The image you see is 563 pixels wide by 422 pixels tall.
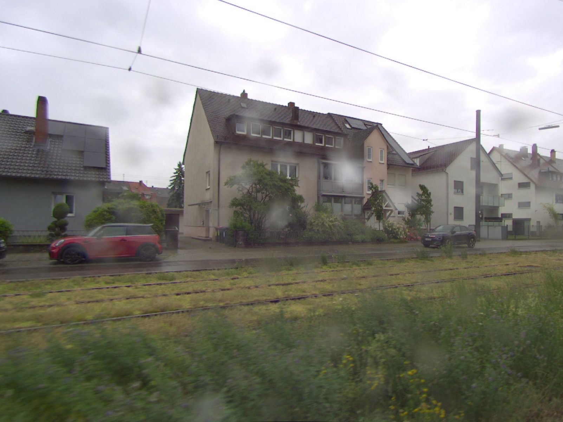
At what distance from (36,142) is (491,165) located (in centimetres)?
4475

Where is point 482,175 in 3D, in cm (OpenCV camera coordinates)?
(2387, -403, 4024)

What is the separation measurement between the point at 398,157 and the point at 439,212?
908 centimetres

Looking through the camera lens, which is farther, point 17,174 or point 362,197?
point 362,197

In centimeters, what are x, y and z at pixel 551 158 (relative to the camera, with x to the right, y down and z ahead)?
(4381, -815, 5456)

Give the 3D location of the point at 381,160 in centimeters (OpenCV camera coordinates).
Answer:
(914, -444, 3121)

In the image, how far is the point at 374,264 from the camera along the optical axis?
1197cm

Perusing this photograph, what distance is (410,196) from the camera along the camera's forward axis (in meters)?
34.1

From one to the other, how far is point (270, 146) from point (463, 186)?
81.3 feet

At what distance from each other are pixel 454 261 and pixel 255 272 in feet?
26.5

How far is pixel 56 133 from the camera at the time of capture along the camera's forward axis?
22.7 metres

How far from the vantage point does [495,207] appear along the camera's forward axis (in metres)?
41.4

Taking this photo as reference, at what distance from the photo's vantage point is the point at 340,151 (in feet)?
96.5

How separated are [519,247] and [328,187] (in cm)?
1405

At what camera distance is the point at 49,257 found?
43.1ft

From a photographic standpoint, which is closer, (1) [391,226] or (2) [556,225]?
(1) [391,226]

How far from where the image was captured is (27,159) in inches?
782

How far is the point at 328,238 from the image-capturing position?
23.2 metres

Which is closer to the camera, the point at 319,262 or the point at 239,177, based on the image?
the point at 319,262

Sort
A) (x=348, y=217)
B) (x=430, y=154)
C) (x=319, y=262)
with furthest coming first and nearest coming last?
(x=430, y=154) → (x=348, y=217) → (x=319, y=262)

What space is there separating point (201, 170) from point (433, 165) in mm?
25706

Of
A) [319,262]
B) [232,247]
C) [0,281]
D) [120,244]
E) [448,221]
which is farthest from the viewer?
[448,221]

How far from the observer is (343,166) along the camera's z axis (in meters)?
32.0
